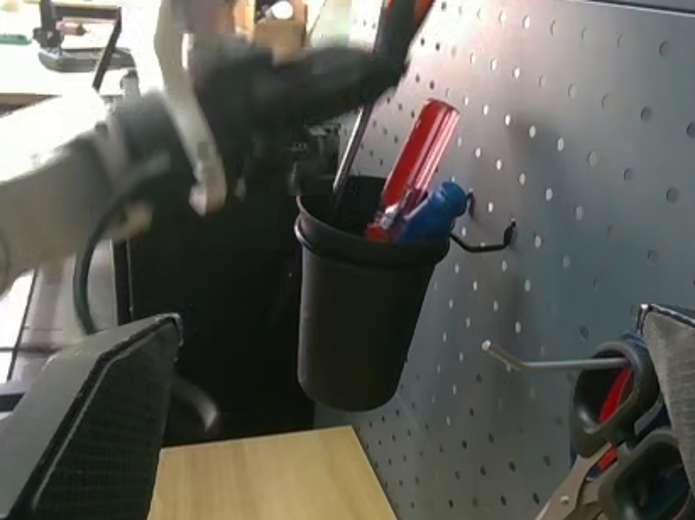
Find the depth of the spot at (218, 56).
11.1 inches
Say the depth of the cup located at (355, 314).
14.0 inches
How far away from the viewer does the blue screwdriver located at (435, 213) sit?
13.2 inches
How far back from the lens is the spot at (518, 189)?
13.6 inches
Determine whether the spot at (611, 380) is positioned at a distance of less than 4 inches from the camera.
no
